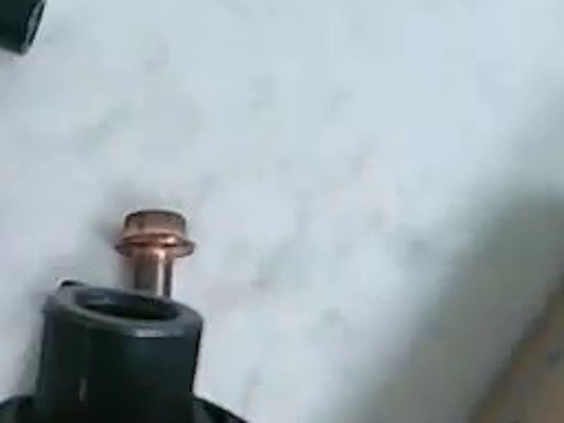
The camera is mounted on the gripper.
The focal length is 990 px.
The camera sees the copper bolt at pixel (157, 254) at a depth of 0.245 metres.
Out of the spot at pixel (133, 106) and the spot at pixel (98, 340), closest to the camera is the spot at pixel (98, 340).
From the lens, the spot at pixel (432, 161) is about 0.281 metres away.
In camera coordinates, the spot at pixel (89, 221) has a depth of 0.252 metres.
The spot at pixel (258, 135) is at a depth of 0.270 metres.
